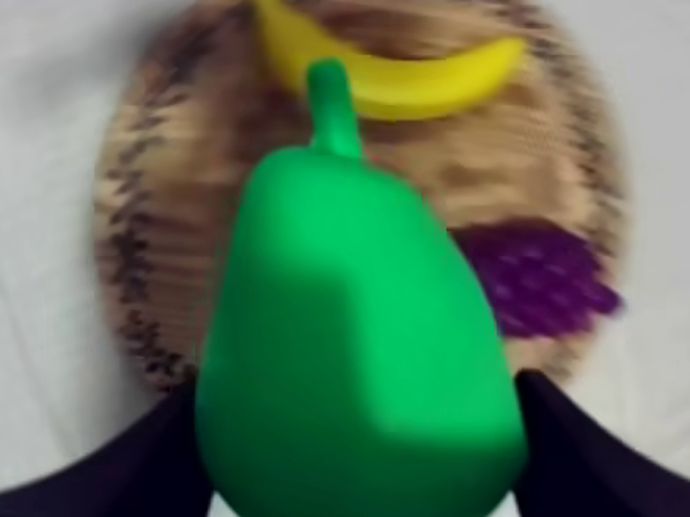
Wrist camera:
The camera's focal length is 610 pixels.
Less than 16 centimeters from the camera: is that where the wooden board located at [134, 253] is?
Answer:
Nope
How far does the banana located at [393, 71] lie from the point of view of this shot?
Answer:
28.7 centimeters
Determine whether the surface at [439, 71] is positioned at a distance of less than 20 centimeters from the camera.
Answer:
Nope
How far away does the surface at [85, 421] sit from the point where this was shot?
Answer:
30.8 centimeters
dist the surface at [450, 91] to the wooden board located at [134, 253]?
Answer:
17.8 centimeters
